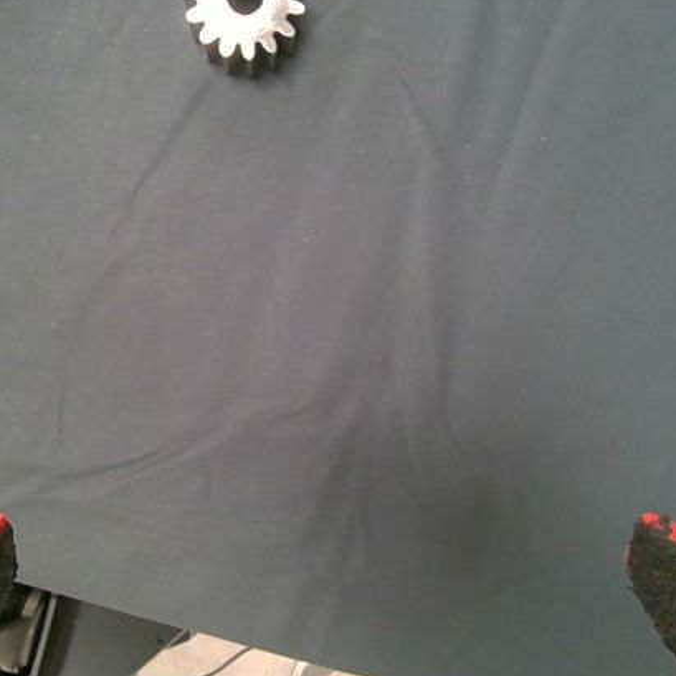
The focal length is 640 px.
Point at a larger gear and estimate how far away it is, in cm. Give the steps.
Location: (243, 17)
Endpoints: (192, 28), (298, 28)
Span in the image = 298 - 192 = 106 px
Actual span ≈ 4.6 cm
Depth = focal length * actual span / span in the image = 640 * 4.6 / 106 = 27.8 cm
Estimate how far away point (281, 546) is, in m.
0.348
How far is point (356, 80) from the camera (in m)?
0.298
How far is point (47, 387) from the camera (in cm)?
32.4
